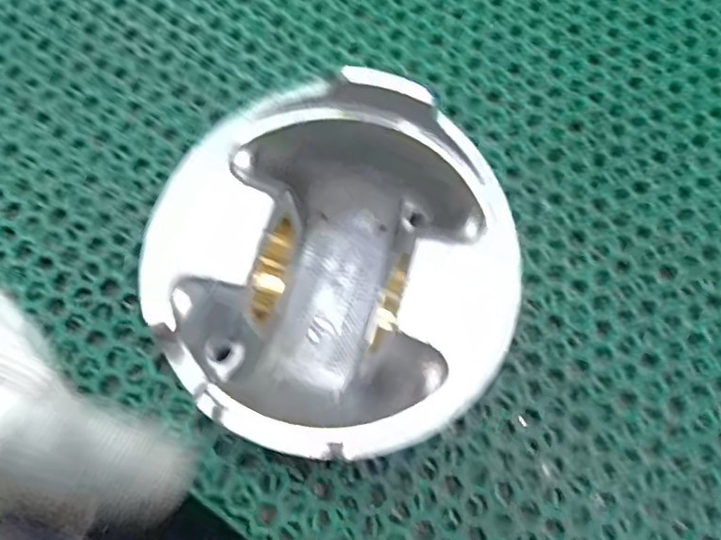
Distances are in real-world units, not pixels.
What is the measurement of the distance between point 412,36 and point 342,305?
0.157m

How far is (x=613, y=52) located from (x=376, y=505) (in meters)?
0.252

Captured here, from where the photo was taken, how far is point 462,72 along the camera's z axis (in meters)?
0.308

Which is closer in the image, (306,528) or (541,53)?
(306,528)

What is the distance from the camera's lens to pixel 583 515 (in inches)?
9.77

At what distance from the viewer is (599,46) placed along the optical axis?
0.319 m

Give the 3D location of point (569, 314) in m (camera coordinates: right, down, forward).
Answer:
(0.092, 0.020, 0.272)

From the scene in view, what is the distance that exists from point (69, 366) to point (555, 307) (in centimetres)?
21.0

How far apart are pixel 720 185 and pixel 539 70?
0.337 ft

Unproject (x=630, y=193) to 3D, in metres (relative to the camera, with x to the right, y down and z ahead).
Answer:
(0.127, -0.036, 0.293)

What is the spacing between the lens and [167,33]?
302 mm

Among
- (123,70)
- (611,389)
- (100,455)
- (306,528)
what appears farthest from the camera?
(123,70)

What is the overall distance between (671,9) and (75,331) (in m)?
0.341

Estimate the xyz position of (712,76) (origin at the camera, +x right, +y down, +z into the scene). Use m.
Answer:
(0.180, -0.099, 0.319)

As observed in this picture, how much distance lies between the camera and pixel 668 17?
330mm

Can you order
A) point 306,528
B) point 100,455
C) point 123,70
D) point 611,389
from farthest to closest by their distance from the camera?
point 123,70 → point 611,389 → point 306,528 → point 100,455

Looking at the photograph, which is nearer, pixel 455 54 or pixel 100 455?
pixel 100 455

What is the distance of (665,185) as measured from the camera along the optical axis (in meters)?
0.296

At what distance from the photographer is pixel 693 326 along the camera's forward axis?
0.276 metres

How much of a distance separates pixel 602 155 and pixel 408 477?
0.178m

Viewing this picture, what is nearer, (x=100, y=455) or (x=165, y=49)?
(x=100, y=455)

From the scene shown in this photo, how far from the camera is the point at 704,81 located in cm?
31.8

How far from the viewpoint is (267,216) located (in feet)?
0.615
